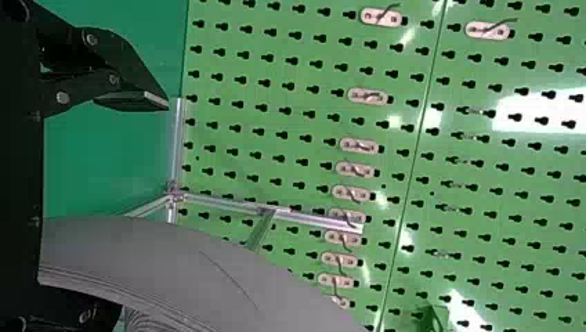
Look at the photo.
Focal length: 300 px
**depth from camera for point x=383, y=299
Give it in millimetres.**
It's about 688mm away.

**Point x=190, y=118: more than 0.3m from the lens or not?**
yes

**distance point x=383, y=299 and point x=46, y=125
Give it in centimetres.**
Somewhere around 70.1cm.

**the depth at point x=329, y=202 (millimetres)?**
Roughly 667mm from the viewpoint.

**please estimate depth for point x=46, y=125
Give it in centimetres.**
34.6cm from the camera.

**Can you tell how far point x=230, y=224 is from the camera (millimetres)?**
That's 699mm.

